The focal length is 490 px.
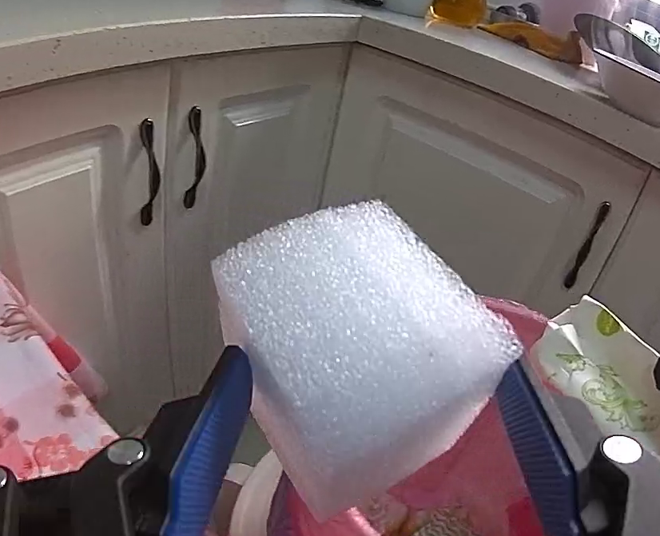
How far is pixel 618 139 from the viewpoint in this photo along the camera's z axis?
45.9 cm

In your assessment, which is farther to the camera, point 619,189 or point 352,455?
point 619,189

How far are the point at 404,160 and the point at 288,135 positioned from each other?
0.17 metres

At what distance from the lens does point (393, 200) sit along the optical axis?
0.72 meters

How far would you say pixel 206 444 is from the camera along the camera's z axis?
8.8cm

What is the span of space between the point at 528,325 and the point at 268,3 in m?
0.49

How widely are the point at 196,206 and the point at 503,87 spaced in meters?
0.40

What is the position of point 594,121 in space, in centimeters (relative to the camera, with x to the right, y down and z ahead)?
(29.0, -16.0, 46.9)

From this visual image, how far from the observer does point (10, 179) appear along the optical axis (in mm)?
377

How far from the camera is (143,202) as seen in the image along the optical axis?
52.7cm

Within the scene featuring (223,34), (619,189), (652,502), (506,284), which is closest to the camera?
(652,502)

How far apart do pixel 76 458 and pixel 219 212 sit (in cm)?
42.1

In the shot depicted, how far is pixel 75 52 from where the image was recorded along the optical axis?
1.107 feet

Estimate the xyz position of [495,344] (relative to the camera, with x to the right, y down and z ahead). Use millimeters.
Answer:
(36, 17, 104)

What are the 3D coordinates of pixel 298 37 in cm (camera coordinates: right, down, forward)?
(-4.1, -27.2, 54.0)

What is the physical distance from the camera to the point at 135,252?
555 mm

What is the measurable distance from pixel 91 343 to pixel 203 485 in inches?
21.98

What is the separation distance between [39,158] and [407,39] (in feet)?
1.50

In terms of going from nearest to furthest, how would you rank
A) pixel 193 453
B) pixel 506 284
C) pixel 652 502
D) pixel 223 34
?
pixel 652 502
pixel 193 453
pixel 223 34
pixel 506 284

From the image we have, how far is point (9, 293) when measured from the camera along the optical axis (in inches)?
14.33

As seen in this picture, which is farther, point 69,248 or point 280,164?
point 280,164

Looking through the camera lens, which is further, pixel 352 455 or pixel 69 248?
pixel 69 248

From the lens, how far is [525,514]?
0.37 m
